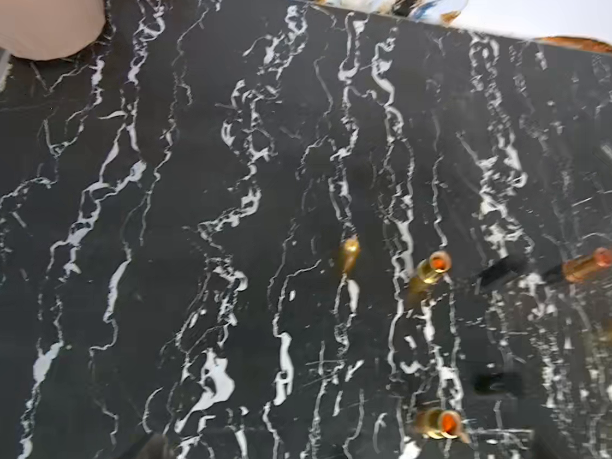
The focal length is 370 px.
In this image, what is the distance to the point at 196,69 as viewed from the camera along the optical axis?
41.1 centimetres

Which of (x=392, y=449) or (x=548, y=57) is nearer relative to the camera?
(x=392, y=449)

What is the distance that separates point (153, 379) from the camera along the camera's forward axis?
0.971ft

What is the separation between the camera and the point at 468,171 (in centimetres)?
37.7

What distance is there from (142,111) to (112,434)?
27.1 cm

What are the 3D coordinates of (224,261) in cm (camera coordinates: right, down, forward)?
(-6.9, 2.7, 33.3)

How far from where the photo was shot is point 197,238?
1.118ft

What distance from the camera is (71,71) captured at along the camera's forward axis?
403mm

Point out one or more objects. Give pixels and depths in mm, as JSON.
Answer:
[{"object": "copper-sleeved lipstick", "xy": [584, 264], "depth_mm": 282}]

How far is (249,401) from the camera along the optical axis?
29.0cm

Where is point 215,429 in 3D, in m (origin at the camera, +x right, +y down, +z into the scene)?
(-0.067, 0.143, 0.283)

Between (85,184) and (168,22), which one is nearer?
(85,184)

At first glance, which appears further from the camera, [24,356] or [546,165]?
[546,165]

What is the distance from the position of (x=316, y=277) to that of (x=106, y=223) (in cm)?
18.6

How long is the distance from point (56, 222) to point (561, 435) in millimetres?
465

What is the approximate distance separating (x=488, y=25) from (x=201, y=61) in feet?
1.180

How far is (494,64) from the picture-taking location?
1.434 ft

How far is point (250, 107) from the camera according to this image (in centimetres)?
39.6
